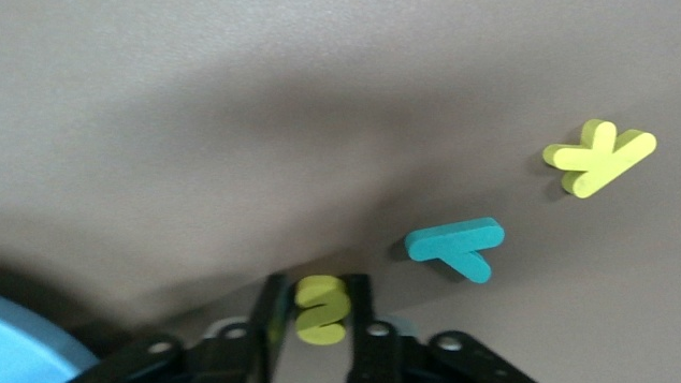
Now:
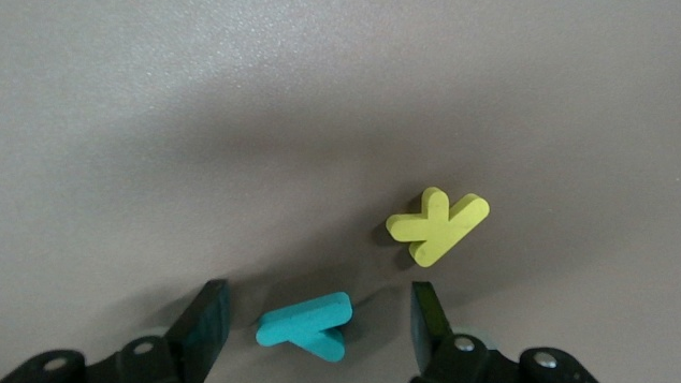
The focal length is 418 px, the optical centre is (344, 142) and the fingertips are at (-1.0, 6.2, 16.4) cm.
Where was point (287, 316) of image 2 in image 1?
[438, 235]
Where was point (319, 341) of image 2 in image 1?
[468, 261]
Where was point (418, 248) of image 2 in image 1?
[577, 178]
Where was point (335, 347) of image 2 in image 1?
[483, 268]
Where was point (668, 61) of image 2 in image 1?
out of view
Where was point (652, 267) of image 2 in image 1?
out of view
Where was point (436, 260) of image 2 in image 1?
[594, 192]
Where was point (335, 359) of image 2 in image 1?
[481, 281]
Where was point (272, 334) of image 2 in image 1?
[423, 250]
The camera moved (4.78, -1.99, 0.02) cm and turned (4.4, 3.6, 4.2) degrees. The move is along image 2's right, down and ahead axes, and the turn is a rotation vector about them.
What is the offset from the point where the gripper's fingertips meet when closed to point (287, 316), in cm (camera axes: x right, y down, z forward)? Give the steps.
Same point in image 1: (438, 235)
Lens distortion: small
Corrected for the turn = (438, 235) rotated by (-4.4, -3.6, -4.2) degrees = (420, 262)
Parallax in x = 420 − 287 = 133 px
Pixels from centre = 420 − 344 = 76 px
Depth = (focal length × move right − pixels from centre × move ahead) / parallax = (418 × 4.78 − 76 × 0.02) / 133 = (1998.04 − 1.52) / 133 = 1996.52 / 133 = 15.0 cm
Right of the camera = (x − centre x) × depth / focal length = (287 − 344) × 15.0 / 418 = -2.0 cm
Down from the camera = (y − centre y) × depth / focal length = (316 − 142) × 15.0 / 418 = 6.2 cm
From the fingertips = (right, down, depth) − fingertips = (-2.0, 6.2, 15.0) − (-1.0, 6.2, 16.4) = (-1.0, 0.0, -1.4) cm
Would closing now pinch that exact spot? yes
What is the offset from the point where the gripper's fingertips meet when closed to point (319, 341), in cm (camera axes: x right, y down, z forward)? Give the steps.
Same point in image 1: (468, 261)
Lens distortion: small
Corrected for the turn = (468, 261) rotated by (-4.4, -3.6, -4.2) degrees = (452, 285)
Parallax in x = 452 − 319 = 133 px
Pixels from centre = 452 − 344 = 108 px
Depth = (focal length × move right − pixels from centre × move ahead) / parallax = (418 × 4.78 − 108 × 0.02) / 133 = (1998.04 − 2.16) / 133 = 1995.88 / 133 = 15.0 cm
Right of the camera = (x − centre x) × depth / focal length = (319 − 344) × 15.0 / 418 = -0.9 cm
Down from the camera = (y − centre y) × depth / focal length = (341 − 142) × 15.0 / 418 = 7.1 cm
From the fingertips = (right, down, depth) − fingertips = (-0.9, 7.1, 15.0) − (-1.0, 6.2, 16.4) = (0.1, 0.9, -1.4) cm
Would closing now pinch that exact spot? yes
